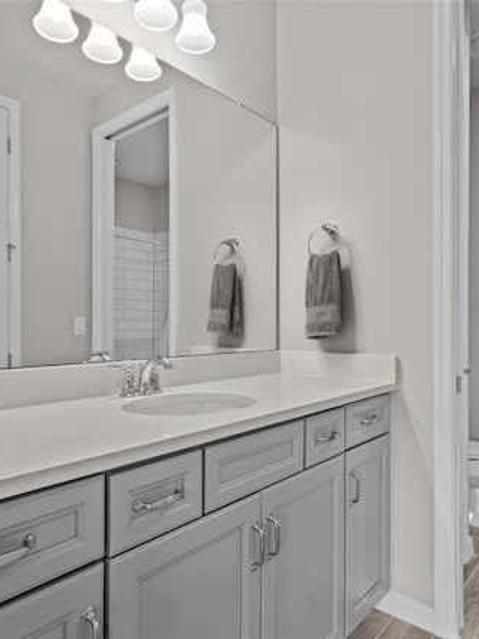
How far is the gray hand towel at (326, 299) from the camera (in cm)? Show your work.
Edge pixels: (325, 252), (324, 337)
Real size ≈ 34.2 cm
Size in pixels = √((325 − 324)² + (337 − 252)²) = 85 px
Focal length ≈ 490 px
Distance from the camera = focal length × real size ÷ size in pixels = 490 × 34.2 ÷ 85 = 197.2 cm
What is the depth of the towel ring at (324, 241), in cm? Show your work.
Edge pixels: (306, 240), (340, 240)
Real size ≈ 13.9 cm
Size in pixels = 340 − 306 = 34 px
Distance from the camera = focal length × real size ÷ size in pixels = 490 × 13.9 ÷ 34 = 200.3 cm
